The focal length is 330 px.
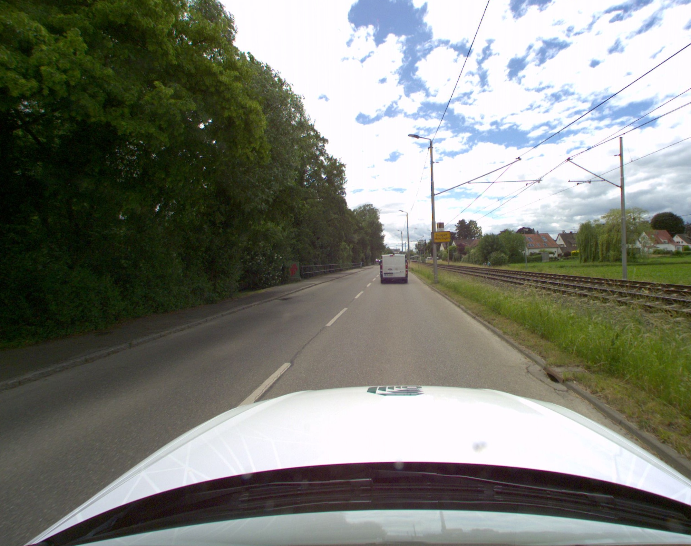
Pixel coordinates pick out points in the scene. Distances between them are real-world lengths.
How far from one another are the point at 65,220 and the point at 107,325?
16.8 ft

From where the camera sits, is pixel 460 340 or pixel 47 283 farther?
pixel 47 283

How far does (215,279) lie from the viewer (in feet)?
51.4

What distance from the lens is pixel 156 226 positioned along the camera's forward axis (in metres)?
11.3

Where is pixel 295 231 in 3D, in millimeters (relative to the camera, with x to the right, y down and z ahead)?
(-4039, -3585, 29486)

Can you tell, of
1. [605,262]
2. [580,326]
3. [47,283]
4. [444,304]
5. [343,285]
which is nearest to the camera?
[580,326]

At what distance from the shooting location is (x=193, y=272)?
1444cm

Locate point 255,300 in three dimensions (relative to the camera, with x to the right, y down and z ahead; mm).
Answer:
(-3687, 1113, 14938)

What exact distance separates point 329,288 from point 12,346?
1378cm

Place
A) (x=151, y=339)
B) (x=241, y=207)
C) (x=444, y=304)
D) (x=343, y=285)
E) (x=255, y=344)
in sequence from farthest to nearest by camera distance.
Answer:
(x=343, y=285), (x=241, y=207), (x=444, y=304), (x=151, y=339), (x=255, y=344)

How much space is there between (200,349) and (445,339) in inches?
183

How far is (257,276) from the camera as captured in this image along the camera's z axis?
2615 centimetres

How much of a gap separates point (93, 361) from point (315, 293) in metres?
11.0

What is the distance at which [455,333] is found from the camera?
22.0 ft

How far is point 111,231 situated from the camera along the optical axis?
1043 centimetres

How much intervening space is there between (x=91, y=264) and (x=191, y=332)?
462 cm

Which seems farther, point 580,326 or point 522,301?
point 522,301

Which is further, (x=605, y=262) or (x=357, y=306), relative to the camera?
(x=605, y=262)

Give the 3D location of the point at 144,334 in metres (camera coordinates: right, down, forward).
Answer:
(-4.51, 1.37, 8.45)

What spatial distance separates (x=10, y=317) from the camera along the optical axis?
29.3 feet

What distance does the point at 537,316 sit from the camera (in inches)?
235

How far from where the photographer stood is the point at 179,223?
502 inches

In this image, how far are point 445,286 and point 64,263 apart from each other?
1394 cm
